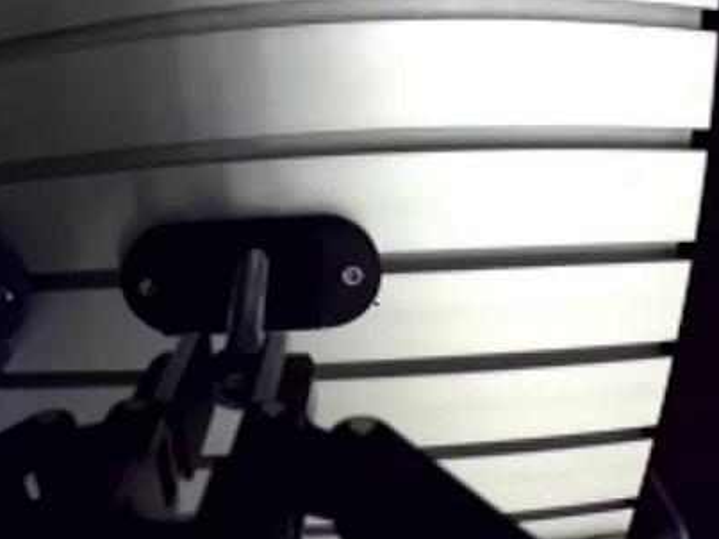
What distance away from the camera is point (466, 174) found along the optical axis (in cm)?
25.9

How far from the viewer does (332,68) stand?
240 millimetres

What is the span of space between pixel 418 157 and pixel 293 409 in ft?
0.471

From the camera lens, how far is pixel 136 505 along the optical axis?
0.376ft

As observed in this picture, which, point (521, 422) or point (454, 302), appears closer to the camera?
point (454, 302)

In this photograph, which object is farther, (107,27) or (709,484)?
(709,484)

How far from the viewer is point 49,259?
0.880 feet

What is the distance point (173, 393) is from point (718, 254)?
1442 mm

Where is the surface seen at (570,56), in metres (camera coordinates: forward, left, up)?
(0.239, -0.079, 0.080)

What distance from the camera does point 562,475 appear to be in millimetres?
327

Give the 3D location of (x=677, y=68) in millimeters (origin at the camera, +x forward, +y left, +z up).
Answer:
(241, -125, 80)

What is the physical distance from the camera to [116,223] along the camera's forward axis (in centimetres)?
26.3

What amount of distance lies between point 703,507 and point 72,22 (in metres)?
1.938

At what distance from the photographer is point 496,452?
320 mm

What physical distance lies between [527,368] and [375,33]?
0.522ft

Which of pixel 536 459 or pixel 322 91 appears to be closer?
pixel 322 91

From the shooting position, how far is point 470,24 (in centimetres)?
23.4

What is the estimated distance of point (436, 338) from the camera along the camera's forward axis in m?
0.289

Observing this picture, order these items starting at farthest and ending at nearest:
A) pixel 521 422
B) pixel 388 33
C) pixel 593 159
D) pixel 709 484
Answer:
pixel 709 484
pixel 521 422
pixel 593 159
pixel 388 33

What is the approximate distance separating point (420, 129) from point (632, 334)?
5.26 inches

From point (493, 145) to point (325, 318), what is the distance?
0.305 feet

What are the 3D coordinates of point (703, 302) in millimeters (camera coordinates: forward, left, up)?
(1381, -763, -68)

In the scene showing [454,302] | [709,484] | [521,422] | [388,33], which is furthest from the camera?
[709,484]
